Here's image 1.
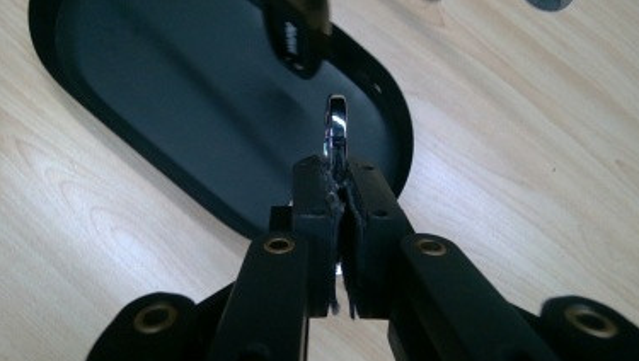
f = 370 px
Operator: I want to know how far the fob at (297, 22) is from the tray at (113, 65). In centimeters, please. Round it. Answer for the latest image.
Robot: 17 cm
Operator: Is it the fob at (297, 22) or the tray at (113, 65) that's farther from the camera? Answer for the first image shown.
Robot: the tray
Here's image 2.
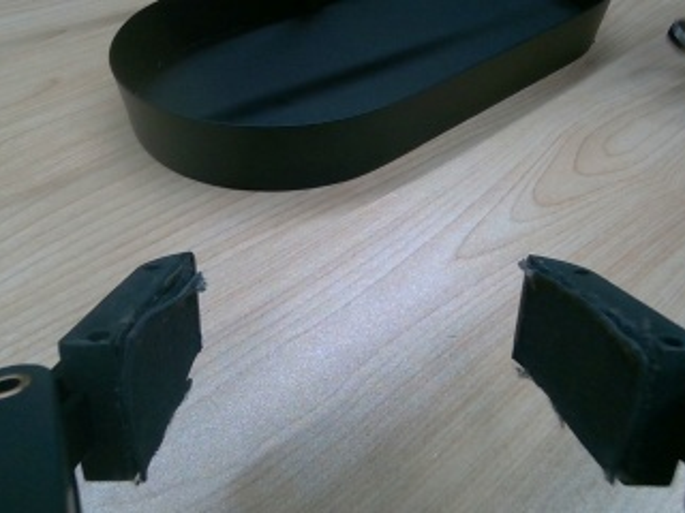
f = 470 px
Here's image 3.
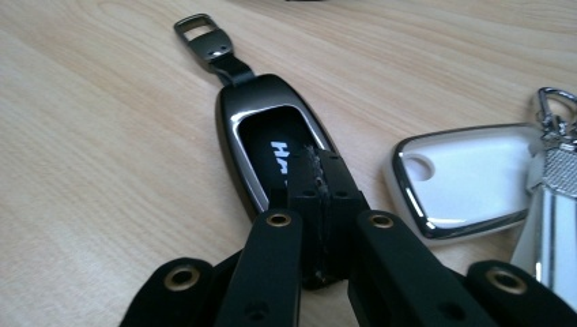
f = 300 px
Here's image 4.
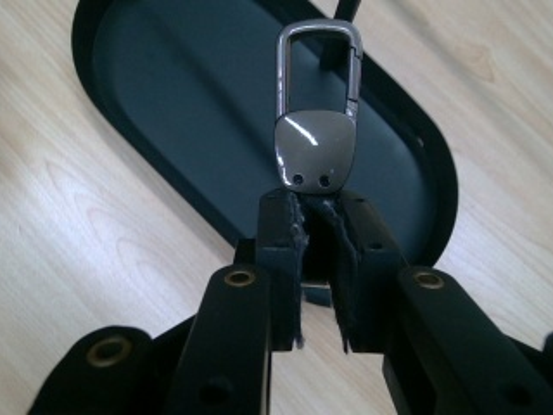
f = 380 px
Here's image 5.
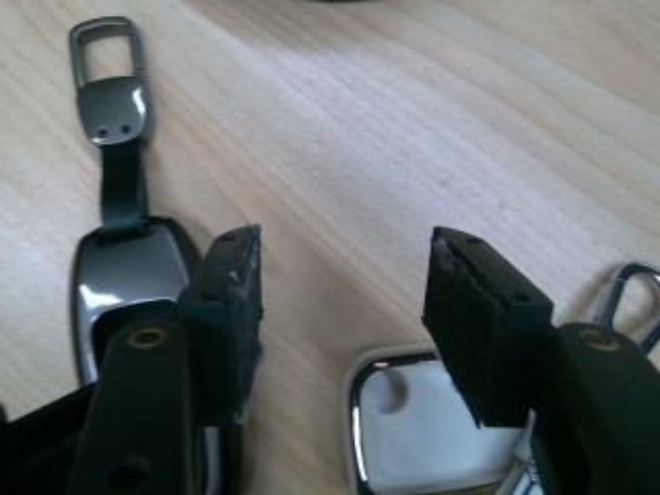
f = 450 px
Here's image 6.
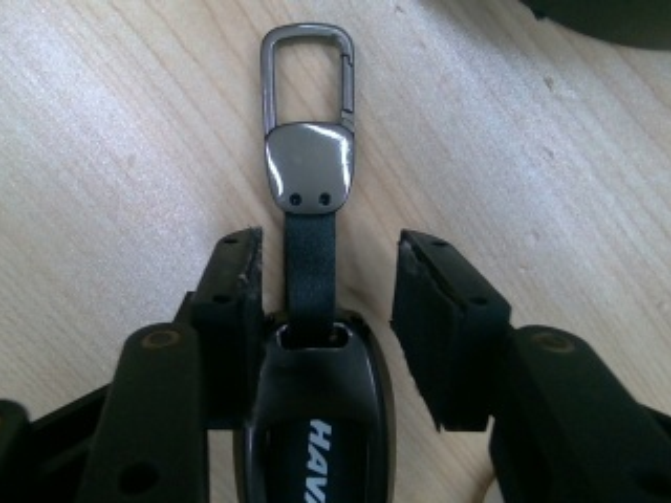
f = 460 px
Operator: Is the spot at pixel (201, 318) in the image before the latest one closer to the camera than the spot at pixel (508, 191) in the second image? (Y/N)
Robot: Y
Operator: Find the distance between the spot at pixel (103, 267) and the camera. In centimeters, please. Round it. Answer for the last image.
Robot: 11 cm
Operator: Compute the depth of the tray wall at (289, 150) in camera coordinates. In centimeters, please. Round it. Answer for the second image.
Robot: 17 cm
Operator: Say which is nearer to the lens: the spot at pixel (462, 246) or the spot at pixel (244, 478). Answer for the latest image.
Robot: the spot at pixel (244, 478)
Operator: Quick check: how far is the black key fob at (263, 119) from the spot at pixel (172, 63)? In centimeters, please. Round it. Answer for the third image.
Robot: 8 cm
